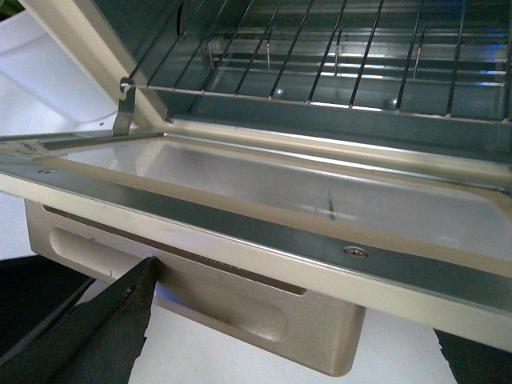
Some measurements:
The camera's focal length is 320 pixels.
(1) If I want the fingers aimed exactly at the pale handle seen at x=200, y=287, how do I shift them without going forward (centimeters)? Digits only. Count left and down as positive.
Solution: (2.5, 0.2)
